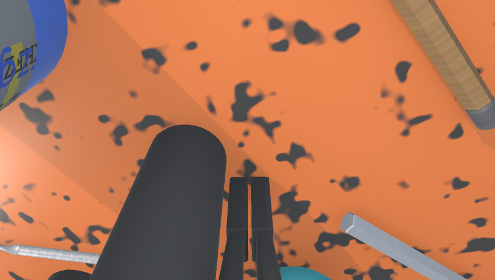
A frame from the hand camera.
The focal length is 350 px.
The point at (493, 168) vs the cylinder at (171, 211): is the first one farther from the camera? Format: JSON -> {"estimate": true}
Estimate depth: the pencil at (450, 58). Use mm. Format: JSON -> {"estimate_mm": 84}
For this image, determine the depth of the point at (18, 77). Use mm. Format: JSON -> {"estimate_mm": 72}
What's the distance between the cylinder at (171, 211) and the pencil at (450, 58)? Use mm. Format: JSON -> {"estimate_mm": 73}
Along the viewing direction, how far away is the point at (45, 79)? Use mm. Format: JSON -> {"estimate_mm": 94}
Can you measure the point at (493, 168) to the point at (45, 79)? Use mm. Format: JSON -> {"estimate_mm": 133}
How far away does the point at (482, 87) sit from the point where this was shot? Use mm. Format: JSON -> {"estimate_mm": 88}
